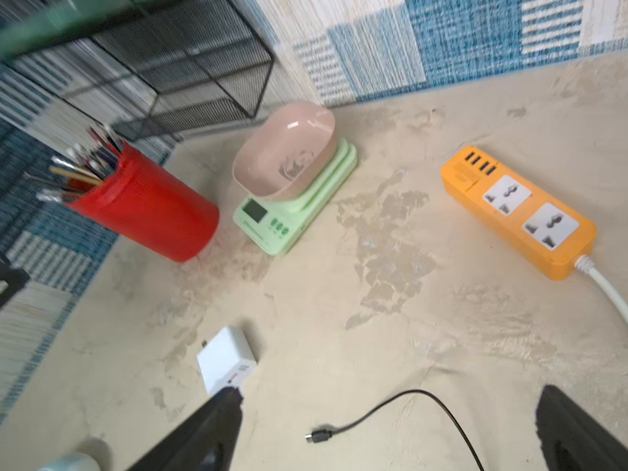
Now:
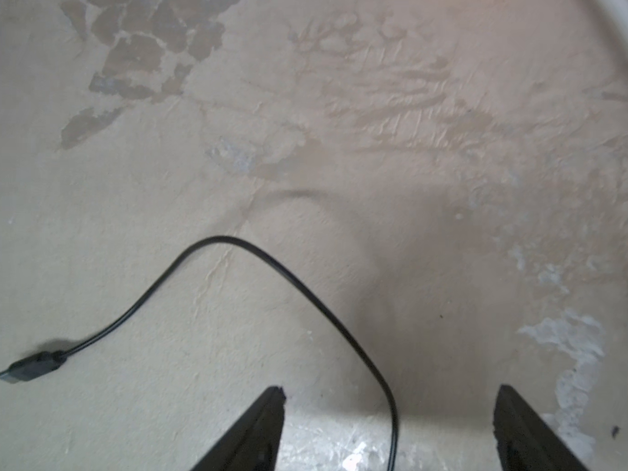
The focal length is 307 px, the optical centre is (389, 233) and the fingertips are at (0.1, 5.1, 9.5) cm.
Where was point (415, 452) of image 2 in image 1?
out of view
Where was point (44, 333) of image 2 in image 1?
[323, 420]
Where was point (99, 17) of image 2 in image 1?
[368, 273]
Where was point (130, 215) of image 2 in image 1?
[370, 367]
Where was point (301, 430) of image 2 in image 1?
out of view
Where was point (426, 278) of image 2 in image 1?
[519, 434]
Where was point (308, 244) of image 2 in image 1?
[455, 400]
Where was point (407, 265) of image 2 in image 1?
[508, 423]
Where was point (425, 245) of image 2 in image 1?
[518, 414]
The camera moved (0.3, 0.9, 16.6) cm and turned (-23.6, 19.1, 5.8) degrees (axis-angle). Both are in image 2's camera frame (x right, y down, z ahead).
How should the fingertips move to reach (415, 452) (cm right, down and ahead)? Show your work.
In image 1: out of view, so can't triangulate
Depth ≈ 12.5 cm
Right of the camera ≈ 1.1 cm
Down from the camera ≈ 8.3 cm
From the fingertips = (right, down, depth) − fingertips = (1.1, 8.3, 12.5) − (0.1, 5.1, 9.5) = (1.0, 3.2, 3.0) cm
Between the fingers? no
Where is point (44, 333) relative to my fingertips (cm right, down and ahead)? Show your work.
In image 1: (323, 420)
Lens distortion: small
With the camera's turn undone = (323, 420) rotated by (23.6, -19.1, -5.8) degrees = (236, 296)
Disparity in x = 236 − 44 = 192 px
Pixels from centre = 236 − 389 = -153 px
Depth = (focal length × move right − pixels from centre × move ahead) / disparity = (307 × 0.3 − (-153) × 16.6) / 192 = (92.1 − (-2539.8)) / 192 = 2631.9 / 192 = 13.7 cm
Right of the camera ≈ -15.4 cm
Down from the camera ≈ 4.2 cm
From the fingertips = (right, down, depth) − fingertips = (-15.4, 4.2, 13.7) − (0.1, 5.1, 9.5) = (-15.5, -0.9, 4.2) cm
Between the fingers? no
